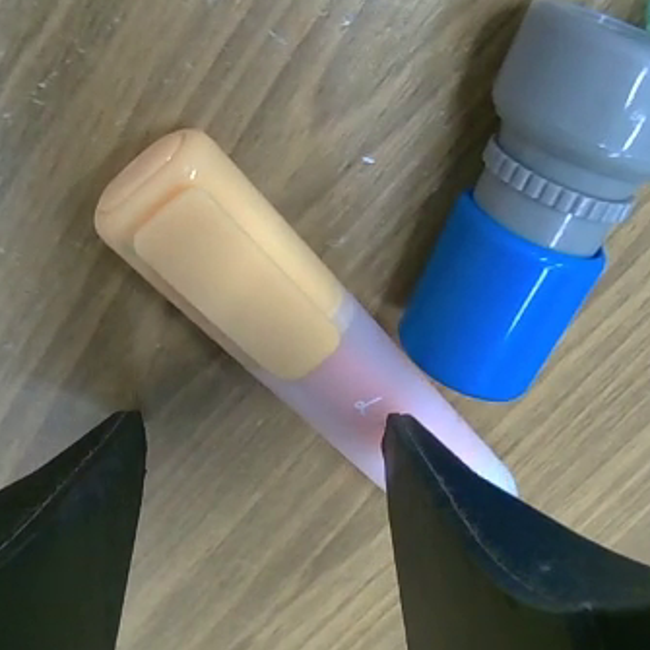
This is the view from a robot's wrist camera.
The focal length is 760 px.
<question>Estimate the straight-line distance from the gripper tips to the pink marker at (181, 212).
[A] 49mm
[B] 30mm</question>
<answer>[A] 49mm</answer>
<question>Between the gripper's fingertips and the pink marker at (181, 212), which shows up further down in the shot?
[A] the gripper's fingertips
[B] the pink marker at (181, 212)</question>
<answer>[A] the gripper's fingertips</answer>
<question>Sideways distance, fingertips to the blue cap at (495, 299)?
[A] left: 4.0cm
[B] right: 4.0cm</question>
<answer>[B] right: 4.0cm</answer>
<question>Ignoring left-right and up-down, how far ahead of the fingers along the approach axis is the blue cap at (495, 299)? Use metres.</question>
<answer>0.005m</answer>
